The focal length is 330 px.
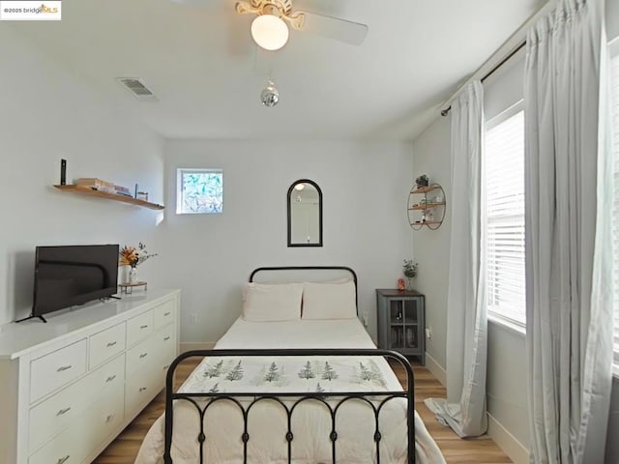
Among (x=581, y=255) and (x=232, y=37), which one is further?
(x=232, y=37)

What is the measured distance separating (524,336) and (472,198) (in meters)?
0.99

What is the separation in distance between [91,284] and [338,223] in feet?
8.67

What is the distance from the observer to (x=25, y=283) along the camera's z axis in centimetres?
205

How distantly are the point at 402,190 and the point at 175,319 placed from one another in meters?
3.01

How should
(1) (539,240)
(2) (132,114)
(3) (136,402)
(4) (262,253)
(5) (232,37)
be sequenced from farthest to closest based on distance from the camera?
(4) (262,253) > (2) (132,114) > (3) (136,402) > (5) (232,37) > (1) (539,240)

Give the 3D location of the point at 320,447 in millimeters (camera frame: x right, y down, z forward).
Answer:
(55, 1062, 1610)

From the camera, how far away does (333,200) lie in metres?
4.12

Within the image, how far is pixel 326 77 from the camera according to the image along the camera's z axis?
2.50 meters

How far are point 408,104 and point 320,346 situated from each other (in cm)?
230

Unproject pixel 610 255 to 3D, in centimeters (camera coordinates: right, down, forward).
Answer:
(127, 10, 138)

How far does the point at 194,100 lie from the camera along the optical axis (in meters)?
2.90

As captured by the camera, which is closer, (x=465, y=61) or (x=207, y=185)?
(x=465, y=61)

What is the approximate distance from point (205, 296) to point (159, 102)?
2235 mm

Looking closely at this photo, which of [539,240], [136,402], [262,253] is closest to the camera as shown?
[539,240]

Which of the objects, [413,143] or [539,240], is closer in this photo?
[539,240]

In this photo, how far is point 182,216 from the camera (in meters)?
4.07

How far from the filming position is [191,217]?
4.07 metres

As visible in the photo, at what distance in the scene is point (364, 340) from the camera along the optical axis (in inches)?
109

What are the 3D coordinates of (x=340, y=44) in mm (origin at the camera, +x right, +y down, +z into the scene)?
(201, -1198, 2090)

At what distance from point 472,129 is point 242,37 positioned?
5.76 ft

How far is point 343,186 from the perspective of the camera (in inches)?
162

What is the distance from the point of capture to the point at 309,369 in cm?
203
